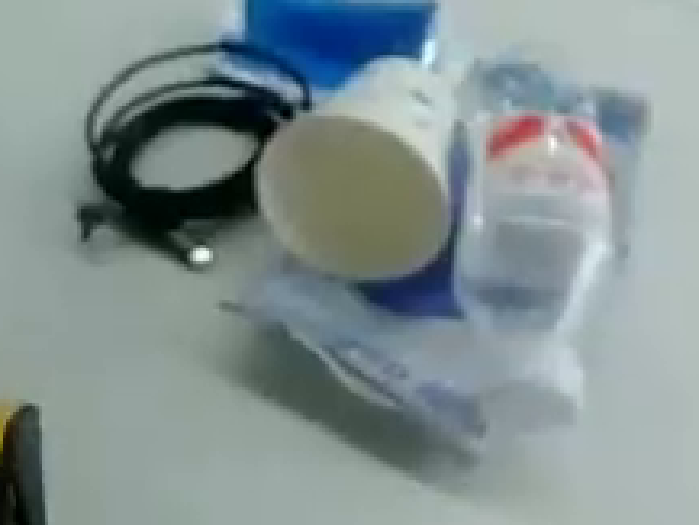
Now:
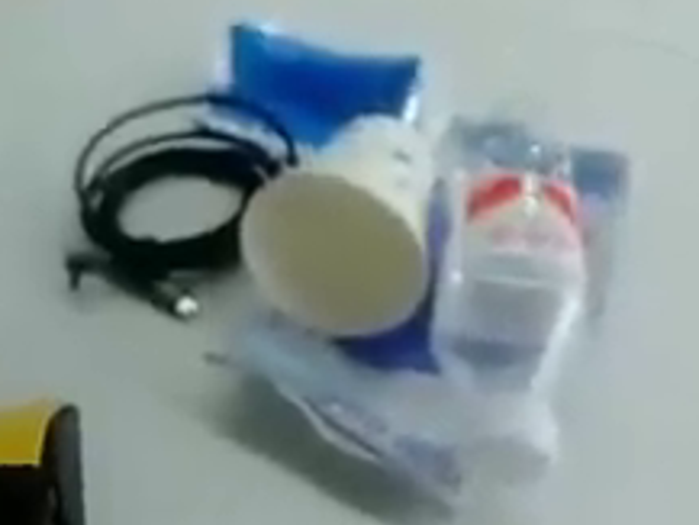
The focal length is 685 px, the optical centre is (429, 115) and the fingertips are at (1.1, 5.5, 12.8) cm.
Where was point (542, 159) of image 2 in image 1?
[563, 99]
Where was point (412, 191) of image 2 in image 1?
[432, 132]
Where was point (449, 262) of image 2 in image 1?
[470, 204]
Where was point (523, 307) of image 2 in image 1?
[546, 249]
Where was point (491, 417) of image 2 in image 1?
[514, 362]
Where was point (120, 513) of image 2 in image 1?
[130, 469]
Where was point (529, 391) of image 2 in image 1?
[553, 335]
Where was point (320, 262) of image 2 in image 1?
[338, 206]
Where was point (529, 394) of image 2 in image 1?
[553, 338]
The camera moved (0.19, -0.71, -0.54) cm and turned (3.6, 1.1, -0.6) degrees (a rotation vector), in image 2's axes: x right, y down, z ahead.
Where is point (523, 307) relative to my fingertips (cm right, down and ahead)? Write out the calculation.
Match in image 1: (546, 249)
Lens distortion: too large to triangulate
Depth by eye ≈ 22.4 cm
Right of the camera ≈ 3.2 cm
Down from the camera ≈ 6.5 cm
Offset = (right, down, depth) - fingertips = (3.2, 6.5, 22.4) - (1.1, 5.5, 12.8) = (2.1, 1.0, 9.6) cm
Would closing now pinch that exact spot? no
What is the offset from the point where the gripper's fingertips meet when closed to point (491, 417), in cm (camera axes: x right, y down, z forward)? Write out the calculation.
Match in image 1: (514, 362)
Lens distortion: too large to triangulate
Depth by eye ≈ 19.4 cm
Right of the camera ≈ 1.9 cm
Down from the camera ≈ 9.2 cm
Offset = (right, down, depth) - fingertips = (1.9, 9.2, 19.4) - (1.1, 5.5, 12.8) = (0.8, 3.7, 6.6) cm
Would closing now pinch that exact spot? no
